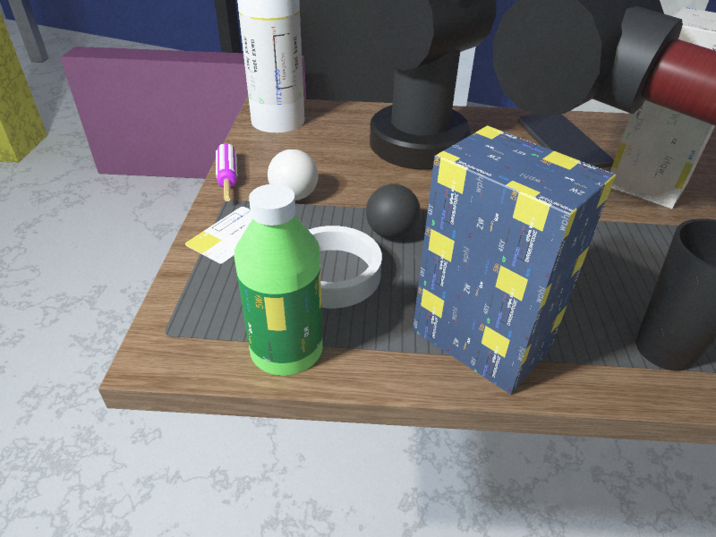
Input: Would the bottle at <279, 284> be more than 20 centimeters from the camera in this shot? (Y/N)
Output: Y
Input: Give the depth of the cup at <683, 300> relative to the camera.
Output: Around 40.3 centimeters.
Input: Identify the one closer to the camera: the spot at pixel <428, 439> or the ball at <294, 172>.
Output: The ball at <294, 172>, by the look of it.
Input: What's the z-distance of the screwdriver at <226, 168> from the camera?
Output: Around 63.4 centimeters.
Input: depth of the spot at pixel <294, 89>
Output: Roughly 72.9 centimeters.
